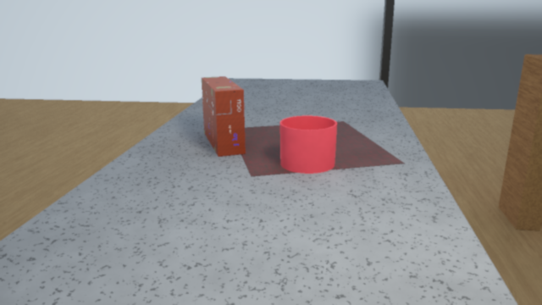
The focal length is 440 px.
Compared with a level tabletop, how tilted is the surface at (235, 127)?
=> roughly 90°
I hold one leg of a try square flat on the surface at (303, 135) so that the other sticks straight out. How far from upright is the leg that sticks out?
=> roughly 89°
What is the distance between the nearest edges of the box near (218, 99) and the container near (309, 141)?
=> roughly 6.6cm
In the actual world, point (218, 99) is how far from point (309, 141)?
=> roughly 16.2cm
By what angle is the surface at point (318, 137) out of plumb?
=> roughly 0°
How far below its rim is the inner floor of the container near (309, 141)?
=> roughly 6.1cm
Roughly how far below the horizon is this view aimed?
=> roughly 19°
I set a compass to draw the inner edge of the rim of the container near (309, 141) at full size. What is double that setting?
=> roughly 8.0cm
